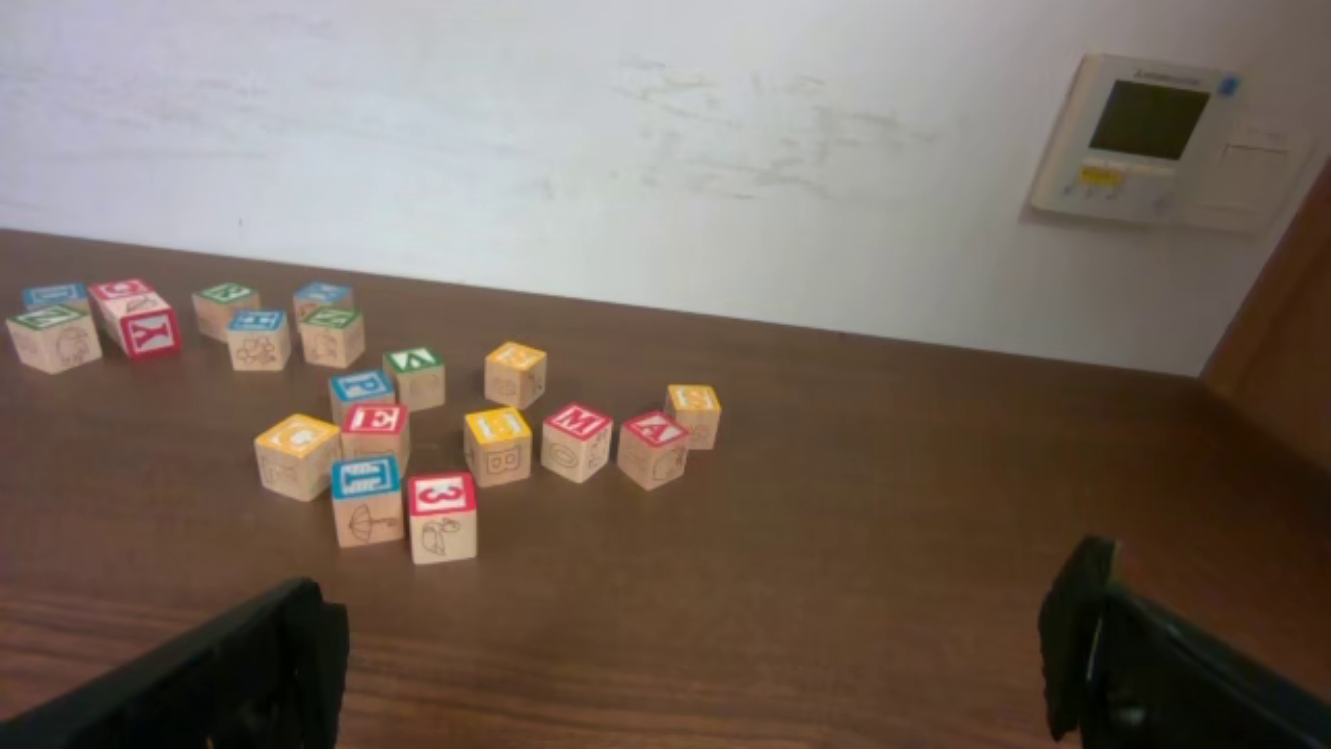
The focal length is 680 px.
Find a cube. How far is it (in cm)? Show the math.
Pixel: (654, 442)
Edge pixels: (651, 412), (651, 489)
Apparent size = 489 − 412 = 77 px
True size ≈ 4.5 cm
Distance from the camera = focal length × true size ÷ apparent size = 680 × 4.5 ÷ 77 = 39.7 cm
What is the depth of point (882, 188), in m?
0.579
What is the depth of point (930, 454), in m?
0.477
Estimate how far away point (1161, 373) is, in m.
0.672
